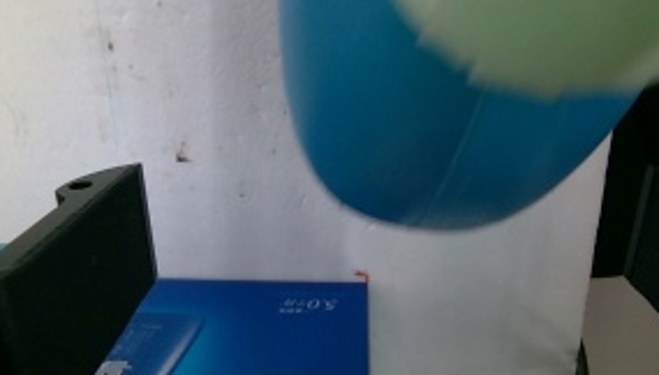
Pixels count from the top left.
Query: Is the camera more than 50 cm away from point (1, 33)?
a. Yes b. No
Result: b
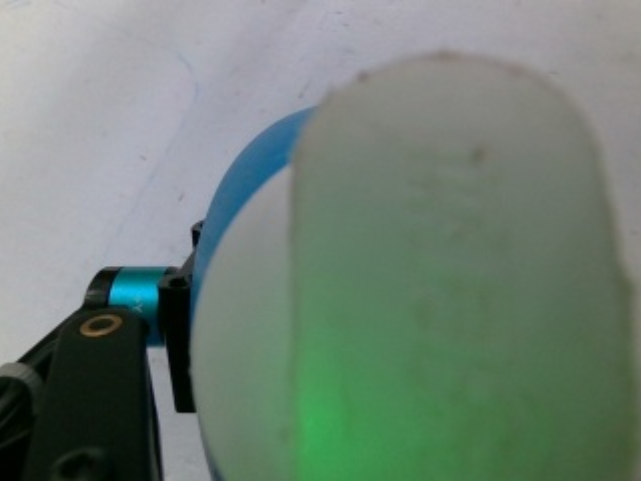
Query: Is the camera more than 60 cm away from point (639, 57)?
a. No b. Yes
Result: a
